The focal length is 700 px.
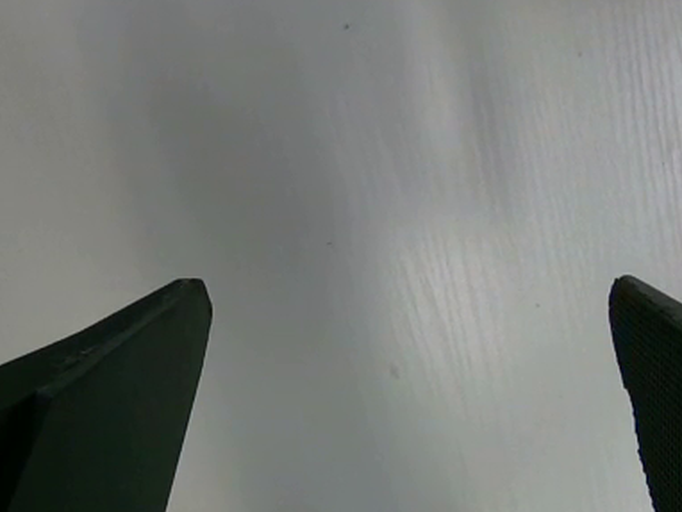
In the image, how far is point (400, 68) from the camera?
0.818 feet

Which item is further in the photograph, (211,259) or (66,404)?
(211,259)

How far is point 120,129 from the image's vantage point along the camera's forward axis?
0.259 metres

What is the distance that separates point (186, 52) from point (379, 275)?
4.28 inches

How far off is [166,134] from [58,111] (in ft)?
0.130

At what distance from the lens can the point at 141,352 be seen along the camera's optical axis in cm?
11.9

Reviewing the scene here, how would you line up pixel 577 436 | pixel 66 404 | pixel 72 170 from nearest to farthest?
1. pixel 66 404
2. pixel 72 170
3. pixel 577 436

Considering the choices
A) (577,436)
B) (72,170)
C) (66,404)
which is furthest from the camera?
(577,436)

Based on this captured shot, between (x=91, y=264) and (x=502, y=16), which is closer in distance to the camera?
(x=502, y=16)

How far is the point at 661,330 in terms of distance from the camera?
115mm

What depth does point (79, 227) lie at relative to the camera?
0.884ft

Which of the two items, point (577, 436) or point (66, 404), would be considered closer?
point (66, 404)

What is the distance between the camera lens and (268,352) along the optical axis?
0.280 meters

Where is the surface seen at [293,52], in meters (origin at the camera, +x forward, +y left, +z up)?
(0.249, 0.017, 0.073)

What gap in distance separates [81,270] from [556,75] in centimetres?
19.3

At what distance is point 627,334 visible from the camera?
135 mm

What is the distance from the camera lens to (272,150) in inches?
10.19

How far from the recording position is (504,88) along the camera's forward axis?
250 mm

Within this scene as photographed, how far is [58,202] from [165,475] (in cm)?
16.6

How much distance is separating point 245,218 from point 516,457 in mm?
148

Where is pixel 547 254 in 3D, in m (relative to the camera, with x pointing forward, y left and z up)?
(0.266, -0.080, 0.001)

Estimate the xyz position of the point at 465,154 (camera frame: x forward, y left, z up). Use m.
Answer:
(0.257, -0.047, 0.038)

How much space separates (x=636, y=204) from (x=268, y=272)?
0.144 meters
